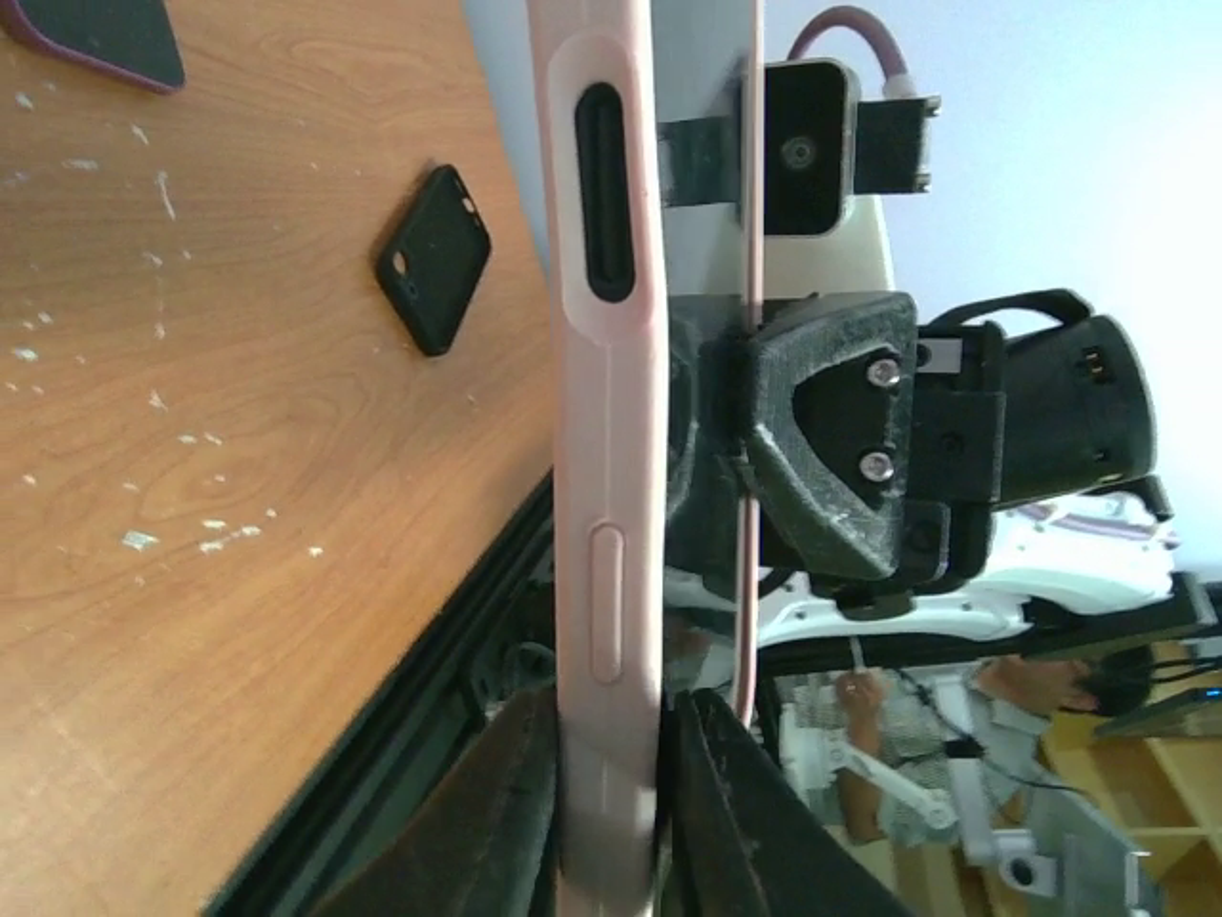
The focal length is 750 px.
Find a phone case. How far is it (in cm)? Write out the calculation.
Position in the image: (592, 46)
Opposite edges: (555, 458), (666, 454)
Apparent size = √((666 - 555)² + (458 - 454)²) = 111 px
Real size ≈ 1.1 cm
Distance = focal length × real size / apparent size = 750 × 1.1 / 111 = 7.4 cm
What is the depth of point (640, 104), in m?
0.070
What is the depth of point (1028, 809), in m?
0.812
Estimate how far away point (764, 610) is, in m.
0.464
